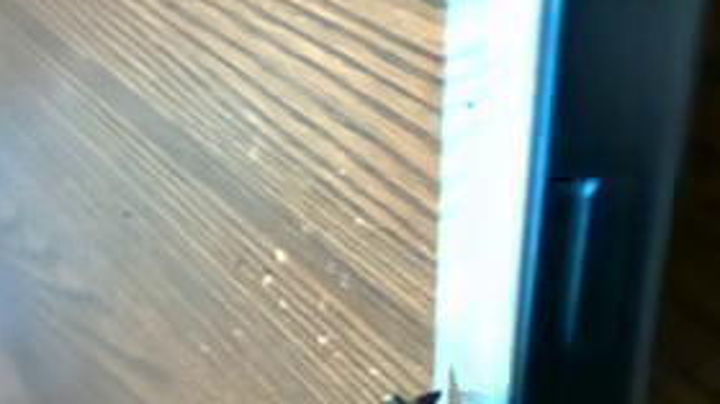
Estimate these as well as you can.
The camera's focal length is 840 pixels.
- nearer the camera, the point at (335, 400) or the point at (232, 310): The point at (335, 400)
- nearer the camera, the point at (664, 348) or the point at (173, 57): The point at (664, 348)
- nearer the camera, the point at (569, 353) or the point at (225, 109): The point at (569, 353)
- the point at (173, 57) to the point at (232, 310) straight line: 0.063 m
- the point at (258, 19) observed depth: 0.165 m
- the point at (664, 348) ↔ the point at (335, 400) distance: 0.094 m
